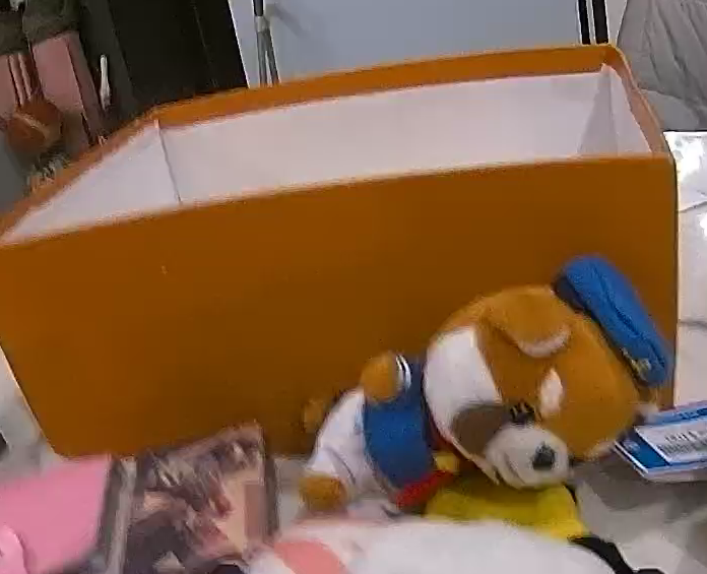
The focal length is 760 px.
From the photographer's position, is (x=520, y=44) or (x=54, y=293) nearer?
(x=54, y=293)

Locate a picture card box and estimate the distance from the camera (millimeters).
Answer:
[200,507], 272 millimeters

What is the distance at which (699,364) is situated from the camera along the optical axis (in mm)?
322

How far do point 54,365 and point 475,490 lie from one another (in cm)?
19.7

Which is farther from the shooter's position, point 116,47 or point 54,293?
point 116,47

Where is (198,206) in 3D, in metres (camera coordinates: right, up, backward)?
(-0.056, 0.030, -0.274)

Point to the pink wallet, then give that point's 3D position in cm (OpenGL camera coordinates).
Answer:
(17, 527), at (-14.3, -9.4, -28.5)

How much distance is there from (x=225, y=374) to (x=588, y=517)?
0.154 meters

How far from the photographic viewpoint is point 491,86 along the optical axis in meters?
0.438

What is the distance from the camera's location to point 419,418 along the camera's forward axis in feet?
0.804

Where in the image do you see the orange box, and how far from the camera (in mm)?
(332, 283), 278 mm

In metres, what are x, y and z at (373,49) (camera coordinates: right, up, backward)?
(0.040, 0.631, -1.960)

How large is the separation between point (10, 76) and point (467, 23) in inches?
73.44

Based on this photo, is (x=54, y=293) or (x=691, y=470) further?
(x=54, y=293)

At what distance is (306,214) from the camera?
0.267 metres

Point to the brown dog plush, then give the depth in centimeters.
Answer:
(515, 385), 21.8 centimeters

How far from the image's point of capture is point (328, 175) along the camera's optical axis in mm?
484

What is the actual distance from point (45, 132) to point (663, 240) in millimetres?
2755

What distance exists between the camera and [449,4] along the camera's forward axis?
6.093ft

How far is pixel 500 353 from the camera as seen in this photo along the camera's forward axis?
220 mm

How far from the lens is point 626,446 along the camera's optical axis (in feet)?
0.820
